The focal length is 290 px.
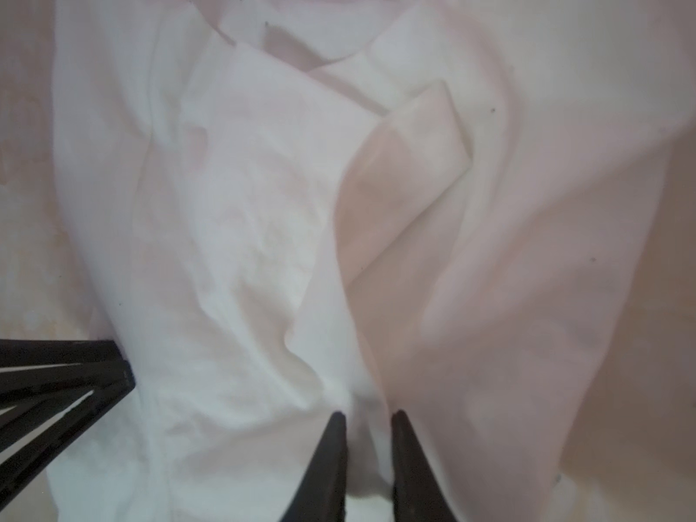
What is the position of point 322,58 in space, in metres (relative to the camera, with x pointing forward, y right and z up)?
(0.106, -0.009, 0.068)

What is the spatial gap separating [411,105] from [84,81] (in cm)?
19.1

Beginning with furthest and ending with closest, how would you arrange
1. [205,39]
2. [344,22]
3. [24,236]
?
[24,236] > [205,39] > [344,22]

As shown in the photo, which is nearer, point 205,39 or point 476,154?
point 476,154

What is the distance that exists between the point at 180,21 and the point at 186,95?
3.1cm

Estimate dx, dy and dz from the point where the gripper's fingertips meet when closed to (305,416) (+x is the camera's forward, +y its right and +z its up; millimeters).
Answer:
(24, -22, -8)

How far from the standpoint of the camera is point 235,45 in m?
0.123

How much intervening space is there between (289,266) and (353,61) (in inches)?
2.80

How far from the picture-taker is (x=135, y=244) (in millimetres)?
153

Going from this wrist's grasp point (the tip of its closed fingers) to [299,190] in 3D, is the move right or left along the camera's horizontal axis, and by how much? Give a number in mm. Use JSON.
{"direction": "left", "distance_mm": 22}

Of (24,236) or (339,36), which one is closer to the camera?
(339,36)

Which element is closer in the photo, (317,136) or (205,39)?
(317,136)

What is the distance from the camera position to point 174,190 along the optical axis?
140mm

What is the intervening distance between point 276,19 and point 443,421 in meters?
0.153

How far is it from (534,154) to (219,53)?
0.128m

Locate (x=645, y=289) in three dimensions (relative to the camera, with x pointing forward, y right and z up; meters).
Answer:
(0.080, 0.087, -0.008)

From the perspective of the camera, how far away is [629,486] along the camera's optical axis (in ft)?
0.273

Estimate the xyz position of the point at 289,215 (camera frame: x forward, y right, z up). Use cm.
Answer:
(10.9, -2.1, 1.6)

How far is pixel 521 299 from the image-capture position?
90mm

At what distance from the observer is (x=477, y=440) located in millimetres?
97

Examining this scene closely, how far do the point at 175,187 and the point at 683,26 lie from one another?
0.603 feet

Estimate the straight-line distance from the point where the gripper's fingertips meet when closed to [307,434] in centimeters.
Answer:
3.5

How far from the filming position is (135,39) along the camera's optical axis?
0.150m

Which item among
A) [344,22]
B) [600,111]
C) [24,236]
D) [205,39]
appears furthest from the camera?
[24,236]

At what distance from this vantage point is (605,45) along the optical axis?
3.00 inches

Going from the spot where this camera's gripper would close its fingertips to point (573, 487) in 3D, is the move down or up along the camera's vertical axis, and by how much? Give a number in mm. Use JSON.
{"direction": "down", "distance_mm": 18}

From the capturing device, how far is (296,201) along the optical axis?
4.25 inches
